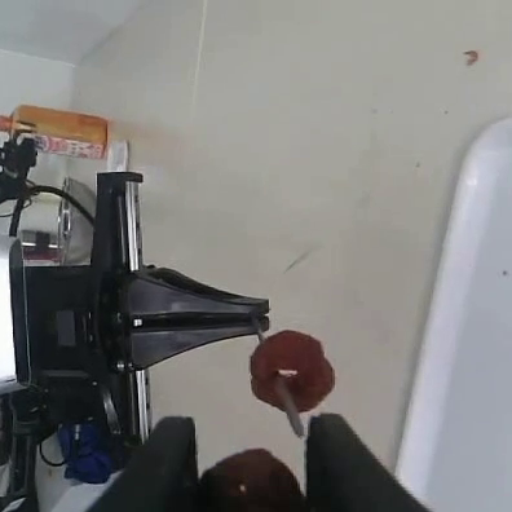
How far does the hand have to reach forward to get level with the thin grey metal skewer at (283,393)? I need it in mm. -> 11 millimeters
